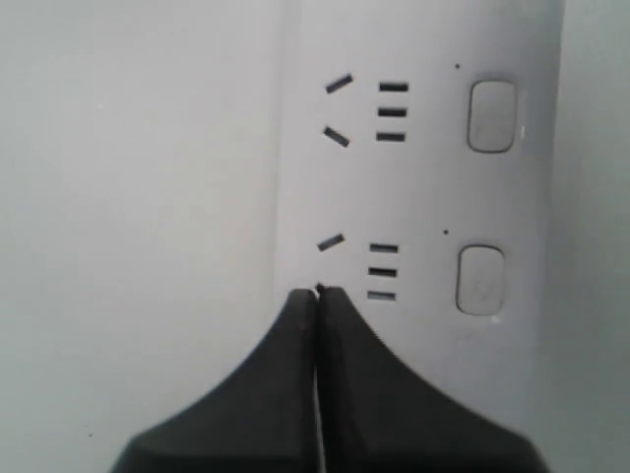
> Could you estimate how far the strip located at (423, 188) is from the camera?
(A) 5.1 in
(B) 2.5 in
A
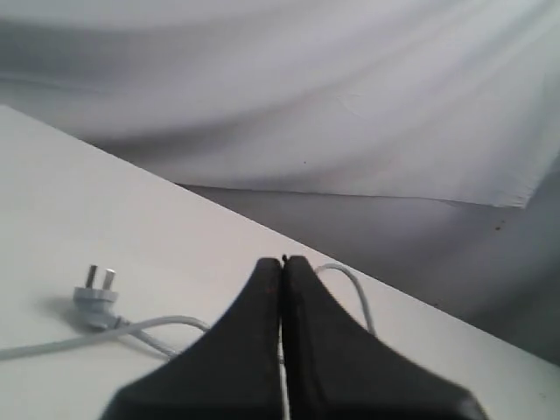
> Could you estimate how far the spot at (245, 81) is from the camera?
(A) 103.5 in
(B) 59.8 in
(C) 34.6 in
C
